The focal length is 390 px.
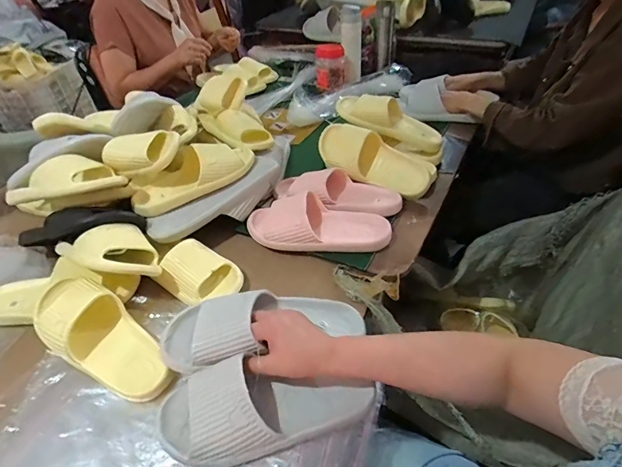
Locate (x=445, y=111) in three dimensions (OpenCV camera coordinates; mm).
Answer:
(359, -325, 1028)

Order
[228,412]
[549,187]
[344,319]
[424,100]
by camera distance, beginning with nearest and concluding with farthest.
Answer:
[228,412], [344,319], [549,187], [424,100]

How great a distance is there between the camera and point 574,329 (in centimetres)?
75.2

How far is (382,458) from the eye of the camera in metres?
0.538

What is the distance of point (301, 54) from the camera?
1.515m

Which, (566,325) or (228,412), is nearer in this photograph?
(228,412)

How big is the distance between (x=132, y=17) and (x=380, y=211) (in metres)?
1.065

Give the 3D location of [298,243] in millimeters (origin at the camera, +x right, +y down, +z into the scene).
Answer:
(-23, 18, 682)

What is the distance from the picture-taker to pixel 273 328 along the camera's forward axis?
0.470 m

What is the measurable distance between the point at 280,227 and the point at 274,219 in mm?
32

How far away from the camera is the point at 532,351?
403 millimetres

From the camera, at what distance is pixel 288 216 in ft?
2.271

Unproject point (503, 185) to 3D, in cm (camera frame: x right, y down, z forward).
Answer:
(50.0, -12.4, 100.1)

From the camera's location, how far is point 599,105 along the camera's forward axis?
0.784 meters

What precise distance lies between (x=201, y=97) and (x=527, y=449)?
0.978m

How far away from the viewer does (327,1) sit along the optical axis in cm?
150.7

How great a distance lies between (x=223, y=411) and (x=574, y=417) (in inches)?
13.47

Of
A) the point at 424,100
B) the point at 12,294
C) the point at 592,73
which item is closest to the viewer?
the point at 12,294

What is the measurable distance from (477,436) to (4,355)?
2.343ft

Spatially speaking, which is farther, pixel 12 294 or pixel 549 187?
pixel 549 187

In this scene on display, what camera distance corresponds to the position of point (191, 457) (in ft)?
1.415

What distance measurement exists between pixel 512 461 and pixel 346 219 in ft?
1.488

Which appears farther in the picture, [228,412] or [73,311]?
[73,311]
